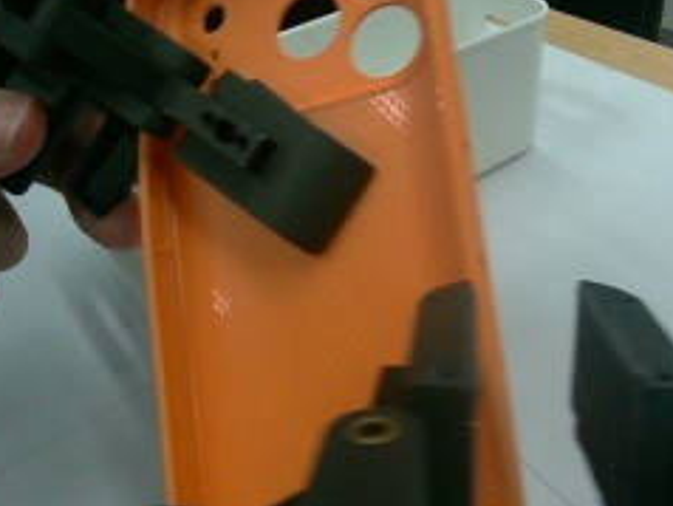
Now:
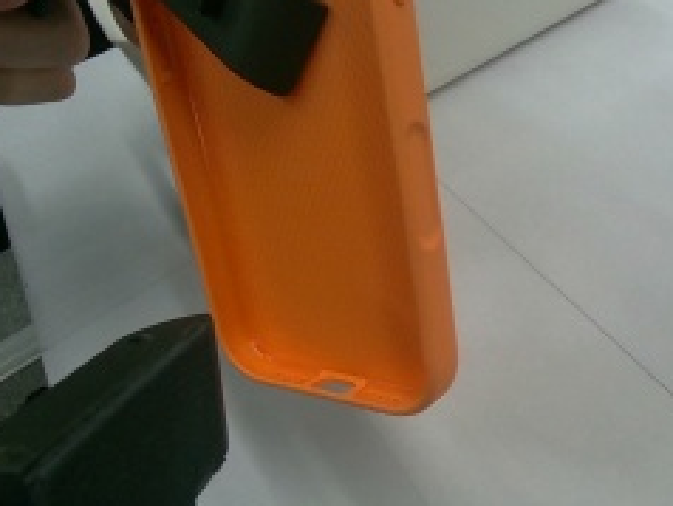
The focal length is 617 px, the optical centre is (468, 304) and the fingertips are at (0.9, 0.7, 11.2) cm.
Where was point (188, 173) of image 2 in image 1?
[169, 342]
